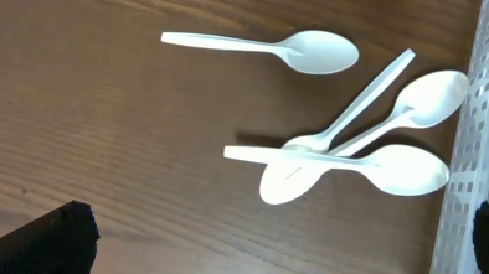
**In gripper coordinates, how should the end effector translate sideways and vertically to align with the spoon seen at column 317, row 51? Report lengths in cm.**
3.1 cm to the right, 5.1 cm down

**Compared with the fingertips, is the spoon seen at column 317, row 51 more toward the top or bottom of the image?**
top

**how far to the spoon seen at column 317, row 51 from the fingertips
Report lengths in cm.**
24.6 cm

